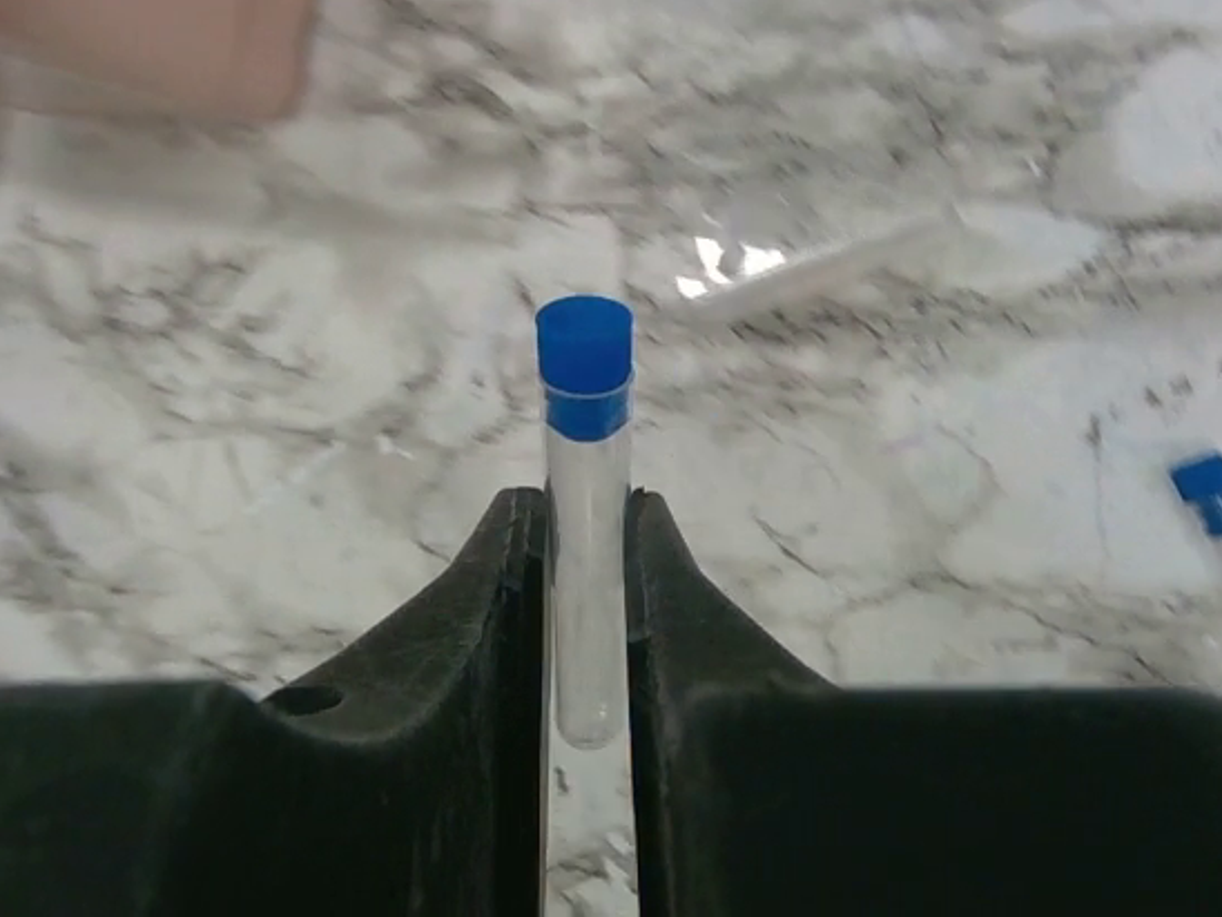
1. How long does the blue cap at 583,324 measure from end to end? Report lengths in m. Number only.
0.019
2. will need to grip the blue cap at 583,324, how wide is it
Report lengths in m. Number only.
0.012
